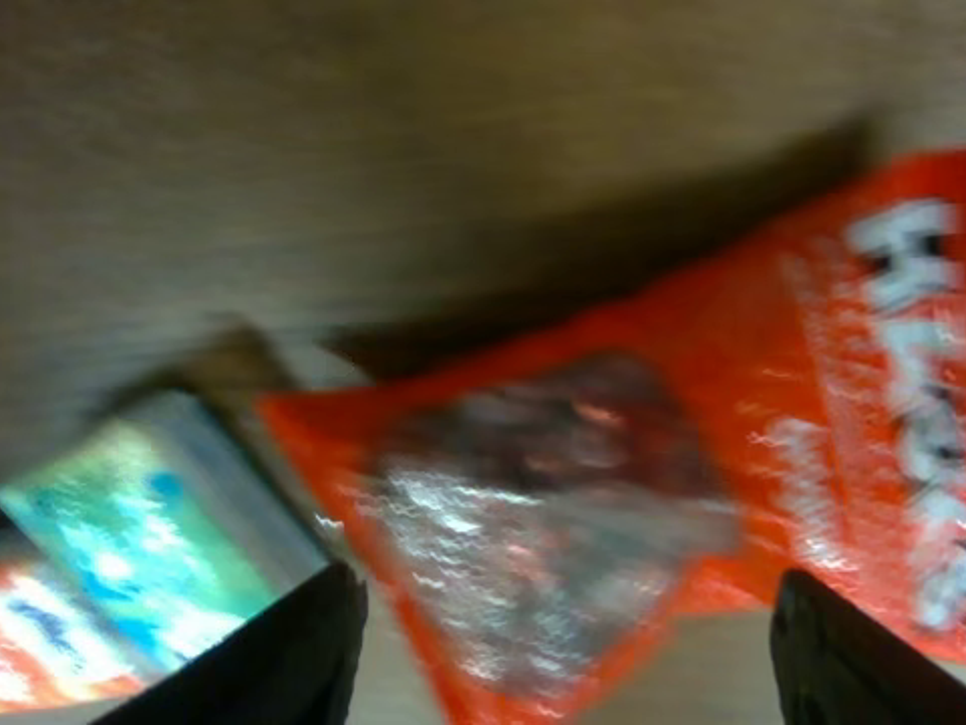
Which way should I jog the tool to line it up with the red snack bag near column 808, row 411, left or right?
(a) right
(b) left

a

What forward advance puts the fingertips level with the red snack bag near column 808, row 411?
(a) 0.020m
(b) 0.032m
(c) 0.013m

b

